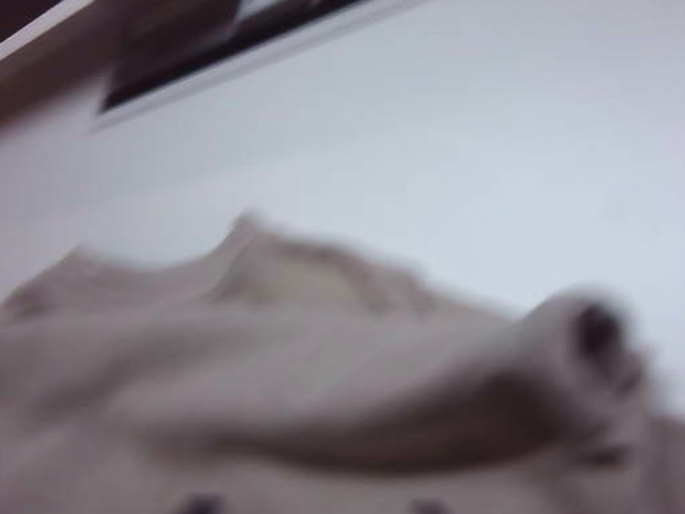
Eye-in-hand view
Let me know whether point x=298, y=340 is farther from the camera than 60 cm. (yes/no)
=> No.
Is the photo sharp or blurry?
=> It is blurry.
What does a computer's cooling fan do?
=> It moves air through the computer to carry heat away from its parts.
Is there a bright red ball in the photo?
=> No, there isn't.
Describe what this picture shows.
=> A rumpled greyish-beige piece of fabric lies in front of a pale surface, with a dark shape near the top left.
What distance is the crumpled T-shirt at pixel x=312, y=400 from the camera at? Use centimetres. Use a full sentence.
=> The distance between the lens and the crumpled T-shirt at pixel x=312, y=400 is 25.0 cm.
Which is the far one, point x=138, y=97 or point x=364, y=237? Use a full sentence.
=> As for point x=138, y=97 and point x=364, y=237, the farther away is point x=138, y=97.
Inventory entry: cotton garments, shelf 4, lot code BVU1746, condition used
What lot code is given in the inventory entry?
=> The lot code is BVU1746.
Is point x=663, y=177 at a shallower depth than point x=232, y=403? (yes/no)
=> Yes.
